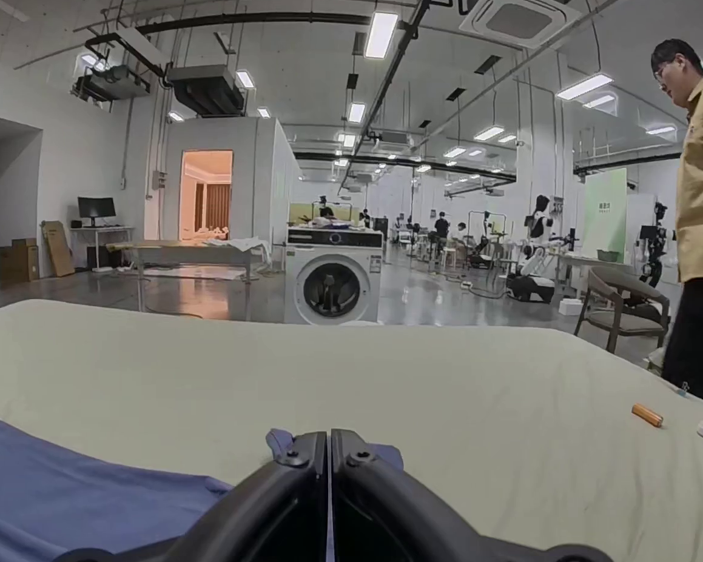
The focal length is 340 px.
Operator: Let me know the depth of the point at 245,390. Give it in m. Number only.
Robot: 0.57
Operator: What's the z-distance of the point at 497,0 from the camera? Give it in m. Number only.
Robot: 2.41
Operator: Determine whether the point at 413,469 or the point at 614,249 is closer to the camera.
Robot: point at 413,469
